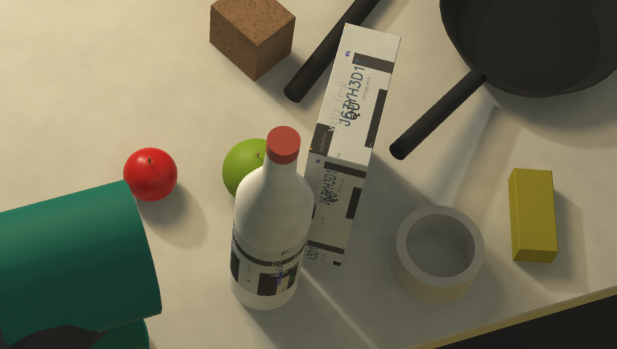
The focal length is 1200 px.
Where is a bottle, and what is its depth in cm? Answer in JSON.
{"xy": [271, 225], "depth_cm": 112.4}
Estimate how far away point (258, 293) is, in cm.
125.5
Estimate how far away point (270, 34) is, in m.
1.376
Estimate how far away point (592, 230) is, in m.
1.379
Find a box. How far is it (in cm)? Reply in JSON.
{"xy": [346, 137], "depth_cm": 114.1}
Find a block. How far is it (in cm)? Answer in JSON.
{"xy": [532, 216], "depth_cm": 134.5}
